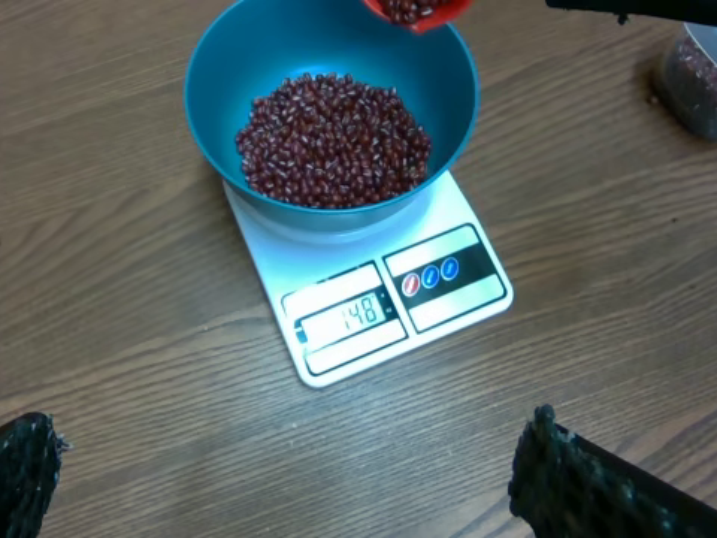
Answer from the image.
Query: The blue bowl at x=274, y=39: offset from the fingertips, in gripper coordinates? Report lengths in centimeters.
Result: 1.4 centimeters to the left; 6.8 centimeters up; 29.2 centimeters forward
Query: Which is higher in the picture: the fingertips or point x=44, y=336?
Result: Point x=44, y=336
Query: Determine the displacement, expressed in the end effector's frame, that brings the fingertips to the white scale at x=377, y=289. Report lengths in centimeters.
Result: 5.4 centimeters to the right; 8.0 centimeters down; 21.1 centimeters forward
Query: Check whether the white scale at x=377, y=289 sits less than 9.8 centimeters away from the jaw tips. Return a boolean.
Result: False
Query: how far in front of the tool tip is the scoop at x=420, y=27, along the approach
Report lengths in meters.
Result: 0.178 meters
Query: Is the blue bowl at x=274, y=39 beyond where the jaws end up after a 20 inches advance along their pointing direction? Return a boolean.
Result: False
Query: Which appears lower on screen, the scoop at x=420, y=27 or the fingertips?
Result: The fingertips
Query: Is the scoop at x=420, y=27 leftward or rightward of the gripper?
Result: Right
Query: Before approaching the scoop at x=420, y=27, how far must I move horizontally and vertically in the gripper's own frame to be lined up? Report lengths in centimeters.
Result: 5.8 centimeters to the right; 7.5 centimeters up
